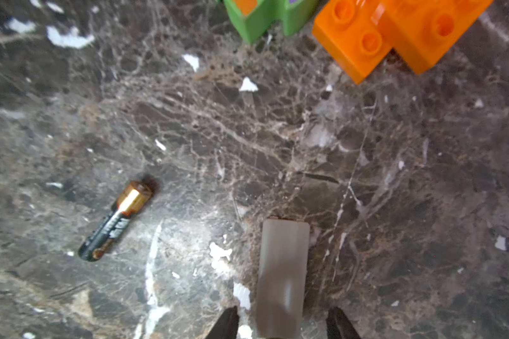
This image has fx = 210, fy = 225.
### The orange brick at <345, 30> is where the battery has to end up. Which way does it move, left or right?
right

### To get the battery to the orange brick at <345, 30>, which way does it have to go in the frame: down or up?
up

